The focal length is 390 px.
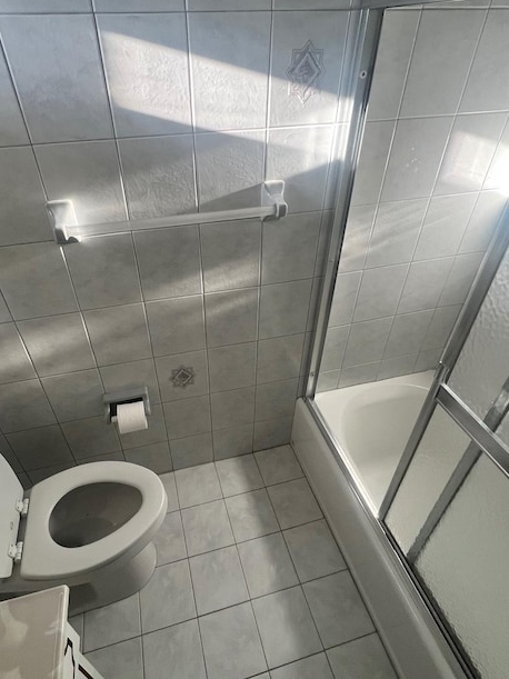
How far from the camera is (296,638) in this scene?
1377mm

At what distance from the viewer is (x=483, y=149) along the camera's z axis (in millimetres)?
1318

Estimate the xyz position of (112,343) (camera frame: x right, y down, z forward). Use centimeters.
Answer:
(-47, 1, 126)

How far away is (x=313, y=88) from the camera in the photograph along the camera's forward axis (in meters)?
0.96

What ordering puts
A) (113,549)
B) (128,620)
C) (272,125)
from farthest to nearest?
1. (128,620)
2. (113,549)
3. (272,125)

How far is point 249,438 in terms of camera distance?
1.82 meters

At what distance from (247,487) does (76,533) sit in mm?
715

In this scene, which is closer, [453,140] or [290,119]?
[290,119]

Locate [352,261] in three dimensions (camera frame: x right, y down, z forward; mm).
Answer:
(349, -288, 1447)

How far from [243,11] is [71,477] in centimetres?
142

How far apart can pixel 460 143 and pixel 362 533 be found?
4.35ft

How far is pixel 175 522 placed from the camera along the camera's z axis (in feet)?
5.39

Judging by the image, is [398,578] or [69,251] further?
[398,578]

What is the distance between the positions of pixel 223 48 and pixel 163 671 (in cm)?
178

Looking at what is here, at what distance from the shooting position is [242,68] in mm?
881

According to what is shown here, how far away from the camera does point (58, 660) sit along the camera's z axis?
687 millimetres

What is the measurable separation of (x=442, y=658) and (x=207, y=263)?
4.08 ft

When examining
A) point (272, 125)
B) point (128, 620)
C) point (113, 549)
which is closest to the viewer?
point (272, 125)

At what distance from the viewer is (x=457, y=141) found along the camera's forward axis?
1263 mm

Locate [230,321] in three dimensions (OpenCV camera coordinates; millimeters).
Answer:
(-89, -66, 1350)

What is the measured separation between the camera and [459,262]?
1.62 m

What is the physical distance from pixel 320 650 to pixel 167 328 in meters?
1.16

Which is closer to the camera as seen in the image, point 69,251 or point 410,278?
point 69,251
